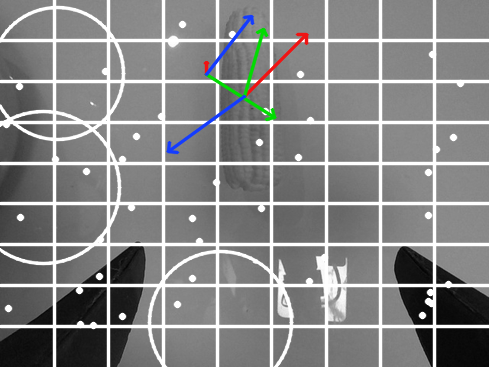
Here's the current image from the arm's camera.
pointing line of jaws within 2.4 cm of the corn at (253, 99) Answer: Yes
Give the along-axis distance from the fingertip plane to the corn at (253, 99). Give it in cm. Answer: 15.4 cm
